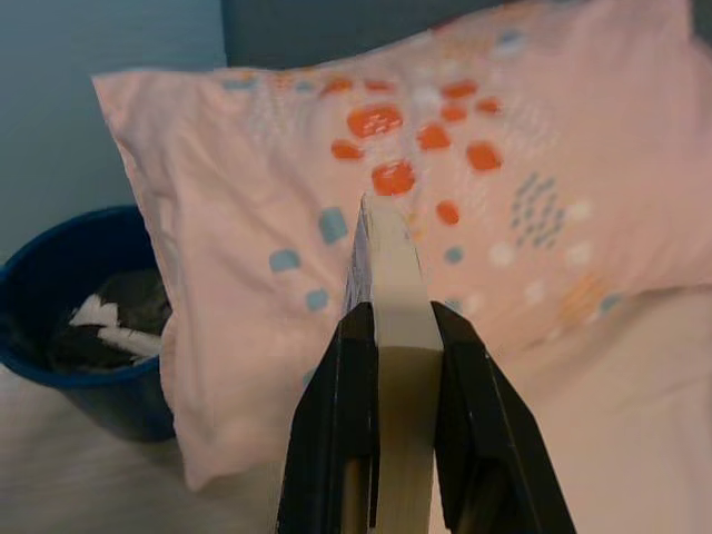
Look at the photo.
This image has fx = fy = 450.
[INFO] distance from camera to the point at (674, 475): 32.1 centimeters
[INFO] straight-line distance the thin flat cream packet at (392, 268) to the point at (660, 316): 43.5 centimeters
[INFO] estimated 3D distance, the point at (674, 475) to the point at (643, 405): 5.8 centimeters
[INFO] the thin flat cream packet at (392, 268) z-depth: 11.1 centimeters
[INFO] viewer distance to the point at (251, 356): 30.7 centimeters
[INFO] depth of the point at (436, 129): 35.9 centimeters
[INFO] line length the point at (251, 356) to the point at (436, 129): 22.3 centimeters
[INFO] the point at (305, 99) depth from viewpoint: 38.1 centimeters
